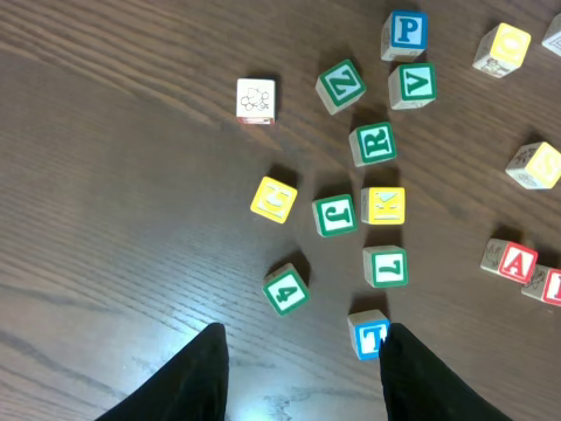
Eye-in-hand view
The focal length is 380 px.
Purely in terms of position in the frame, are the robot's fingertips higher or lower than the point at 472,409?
higher

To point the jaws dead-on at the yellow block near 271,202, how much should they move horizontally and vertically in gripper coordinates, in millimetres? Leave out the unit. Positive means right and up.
-24, -57

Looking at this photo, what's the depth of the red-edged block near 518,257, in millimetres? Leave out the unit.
322

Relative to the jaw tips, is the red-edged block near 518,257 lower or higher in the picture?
higher

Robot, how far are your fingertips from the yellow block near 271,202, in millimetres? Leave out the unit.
217

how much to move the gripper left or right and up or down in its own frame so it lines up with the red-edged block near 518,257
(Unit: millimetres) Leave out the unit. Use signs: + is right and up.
185, -106

